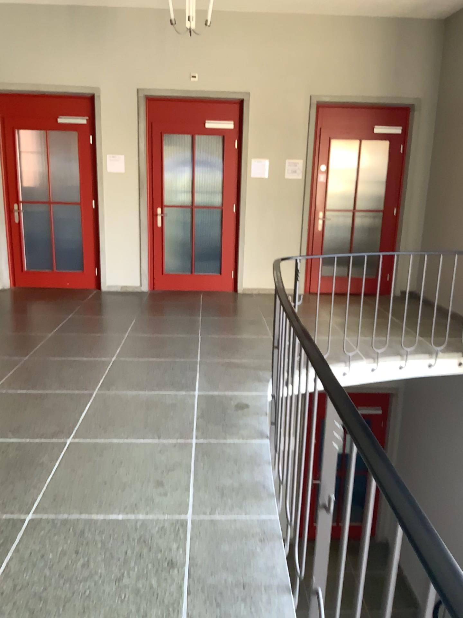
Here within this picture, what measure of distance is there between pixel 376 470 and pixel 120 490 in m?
1.68

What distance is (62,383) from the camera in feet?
12.0

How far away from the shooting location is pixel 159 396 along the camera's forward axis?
3.52m

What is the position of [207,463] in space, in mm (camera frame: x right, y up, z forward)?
(-130, -811, 2691)

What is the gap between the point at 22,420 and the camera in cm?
311

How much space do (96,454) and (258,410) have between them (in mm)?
1066

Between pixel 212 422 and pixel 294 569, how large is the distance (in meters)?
1.35

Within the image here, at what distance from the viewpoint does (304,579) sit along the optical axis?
166cm

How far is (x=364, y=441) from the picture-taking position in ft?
3.92

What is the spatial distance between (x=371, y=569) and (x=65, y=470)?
1.91 m

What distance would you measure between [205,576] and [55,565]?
1.87 ft

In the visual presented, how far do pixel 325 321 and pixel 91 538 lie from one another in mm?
2842

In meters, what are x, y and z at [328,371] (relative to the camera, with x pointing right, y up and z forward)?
(0.29, -0.19, 1.56)

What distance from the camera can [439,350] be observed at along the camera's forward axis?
4.68 m

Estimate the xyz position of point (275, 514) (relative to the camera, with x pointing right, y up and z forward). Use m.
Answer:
(0.19, -0.92, 2.30)

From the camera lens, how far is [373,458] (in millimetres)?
1104

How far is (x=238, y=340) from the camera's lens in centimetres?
473

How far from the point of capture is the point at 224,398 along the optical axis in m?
3.52
